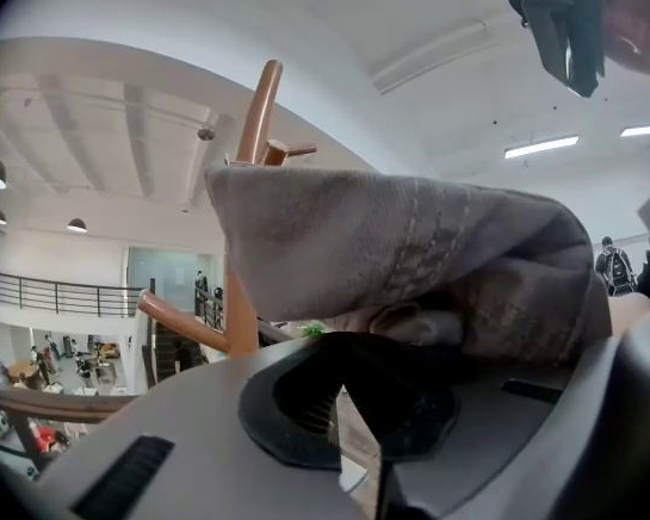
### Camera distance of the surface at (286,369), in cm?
7.0

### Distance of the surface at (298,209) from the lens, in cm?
8.8

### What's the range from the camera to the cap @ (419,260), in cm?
8.0

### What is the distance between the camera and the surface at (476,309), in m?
0.073

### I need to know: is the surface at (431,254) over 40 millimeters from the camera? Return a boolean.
True

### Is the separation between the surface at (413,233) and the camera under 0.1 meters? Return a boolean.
True

